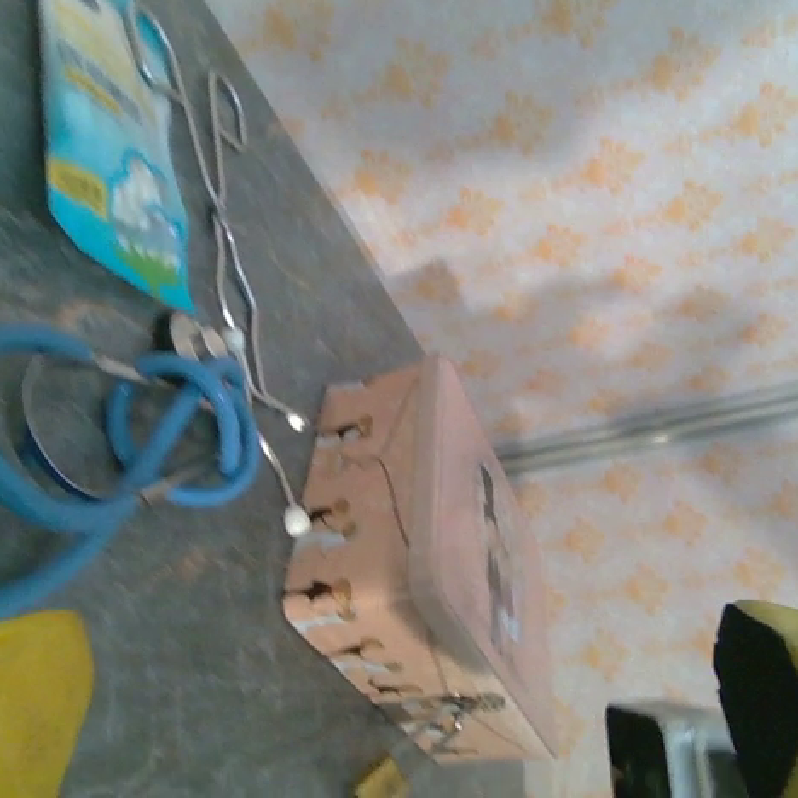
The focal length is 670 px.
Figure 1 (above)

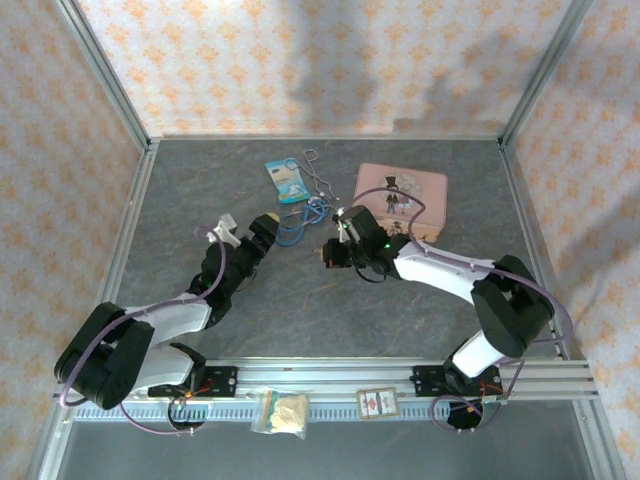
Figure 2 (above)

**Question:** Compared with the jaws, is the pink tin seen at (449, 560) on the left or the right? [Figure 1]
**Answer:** right

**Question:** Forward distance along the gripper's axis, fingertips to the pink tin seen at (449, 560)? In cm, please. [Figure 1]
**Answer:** 19.7

